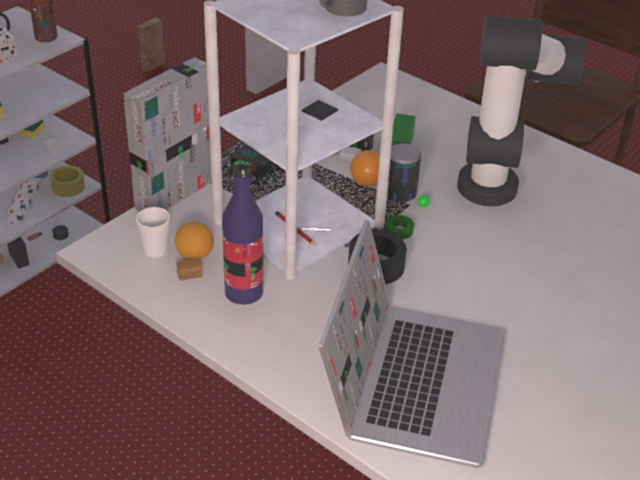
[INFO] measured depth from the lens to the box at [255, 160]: 2.3m
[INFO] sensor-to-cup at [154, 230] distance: 2.1m
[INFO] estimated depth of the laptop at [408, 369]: 1.9m
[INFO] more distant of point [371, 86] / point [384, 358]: point [371, 86]
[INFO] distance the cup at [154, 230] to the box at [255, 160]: 0.4m
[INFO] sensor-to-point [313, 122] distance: 2.0m
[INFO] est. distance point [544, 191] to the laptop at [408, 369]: 0.7m
